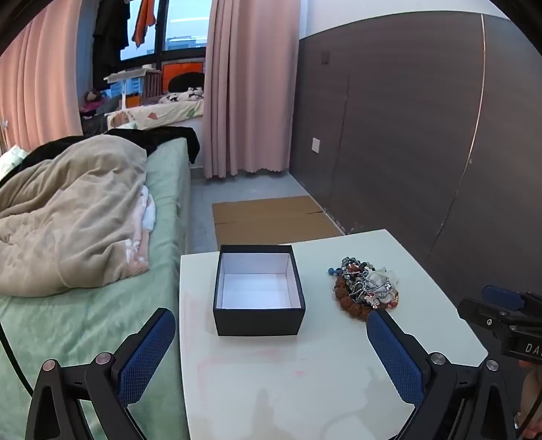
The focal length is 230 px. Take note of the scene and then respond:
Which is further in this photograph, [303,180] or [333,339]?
[303,180]

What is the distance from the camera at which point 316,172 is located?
1498 mm

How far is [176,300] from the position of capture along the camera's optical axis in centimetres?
32.1

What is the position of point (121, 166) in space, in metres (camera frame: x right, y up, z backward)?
(-0.423, 0.163, -0.538)

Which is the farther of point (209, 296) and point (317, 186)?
point (317, 186)

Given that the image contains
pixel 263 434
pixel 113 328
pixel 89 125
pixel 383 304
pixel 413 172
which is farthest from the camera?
pixel 89 125

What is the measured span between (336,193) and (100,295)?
123.3 cm

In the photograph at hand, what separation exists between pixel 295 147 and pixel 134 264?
164.2 centimetres

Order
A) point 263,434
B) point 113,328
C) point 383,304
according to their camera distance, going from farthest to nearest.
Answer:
1. point 383,304
2. point 113,328
3. point 263,434

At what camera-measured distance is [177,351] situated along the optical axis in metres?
0.235

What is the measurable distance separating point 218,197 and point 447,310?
4.757ft

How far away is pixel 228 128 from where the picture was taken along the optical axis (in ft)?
5.056

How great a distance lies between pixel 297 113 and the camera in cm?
165.2

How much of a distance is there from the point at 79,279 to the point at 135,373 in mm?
332

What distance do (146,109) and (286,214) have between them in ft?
4.265

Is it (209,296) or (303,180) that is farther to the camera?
(303,180)

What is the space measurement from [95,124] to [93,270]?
1660mm

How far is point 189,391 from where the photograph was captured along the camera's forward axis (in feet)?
0.615

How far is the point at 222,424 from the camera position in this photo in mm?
159

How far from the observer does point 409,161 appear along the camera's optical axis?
2.457 feet

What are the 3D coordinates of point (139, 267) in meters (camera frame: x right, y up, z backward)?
(-0.221, -0.076, -0.332)

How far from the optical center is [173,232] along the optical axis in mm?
472

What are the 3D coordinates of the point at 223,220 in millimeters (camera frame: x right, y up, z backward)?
(-274, -2, -1295)
